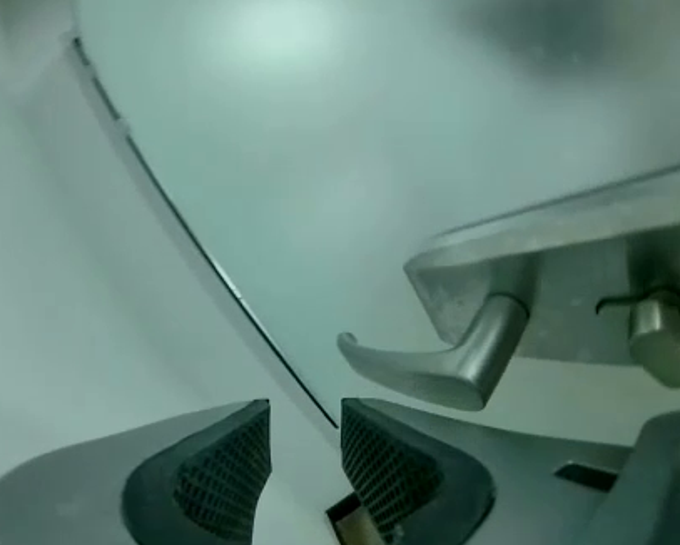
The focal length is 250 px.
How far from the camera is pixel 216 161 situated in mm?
768

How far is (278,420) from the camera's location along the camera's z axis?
30.95 inches

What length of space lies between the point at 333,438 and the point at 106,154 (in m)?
1.321

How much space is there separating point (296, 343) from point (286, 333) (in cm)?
5.5

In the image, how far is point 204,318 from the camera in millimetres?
725

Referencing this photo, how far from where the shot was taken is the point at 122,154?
2.002 ft

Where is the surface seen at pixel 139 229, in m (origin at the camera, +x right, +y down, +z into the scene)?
(-0.627, -0.141, 0.642)

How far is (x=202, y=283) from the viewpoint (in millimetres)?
729

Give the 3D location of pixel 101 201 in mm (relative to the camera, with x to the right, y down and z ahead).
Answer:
(-755, -239, 582)

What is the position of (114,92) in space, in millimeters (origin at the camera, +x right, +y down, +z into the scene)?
(-797, -682, 589)

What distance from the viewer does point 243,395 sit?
0.759 meters

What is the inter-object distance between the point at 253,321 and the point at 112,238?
54.3cm

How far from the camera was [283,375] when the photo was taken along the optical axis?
0.828m

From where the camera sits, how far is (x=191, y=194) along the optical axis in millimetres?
736

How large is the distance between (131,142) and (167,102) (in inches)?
7.95

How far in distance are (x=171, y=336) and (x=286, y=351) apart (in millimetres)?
402

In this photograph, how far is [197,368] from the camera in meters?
0.700

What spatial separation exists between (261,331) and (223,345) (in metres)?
0.136
